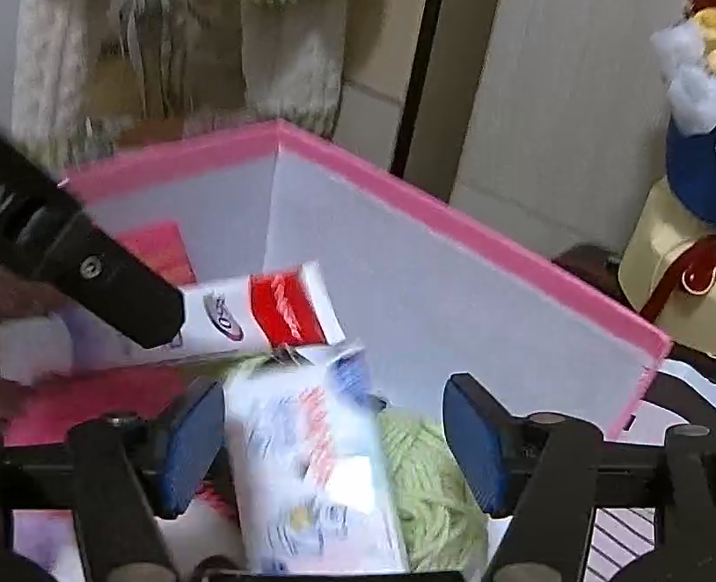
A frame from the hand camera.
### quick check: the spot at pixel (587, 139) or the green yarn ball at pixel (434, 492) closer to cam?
The green yarn ball at pixel (434, 492) is nearer.

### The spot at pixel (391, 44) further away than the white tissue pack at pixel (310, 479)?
yes

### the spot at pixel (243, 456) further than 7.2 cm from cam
yes

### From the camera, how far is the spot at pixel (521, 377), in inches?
Looks like 10.2 in.

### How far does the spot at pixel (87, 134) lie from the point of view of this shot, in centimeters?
103.7 cm or so.

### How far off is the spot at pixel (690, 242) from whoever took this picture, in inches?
Roughly 24.2 in.

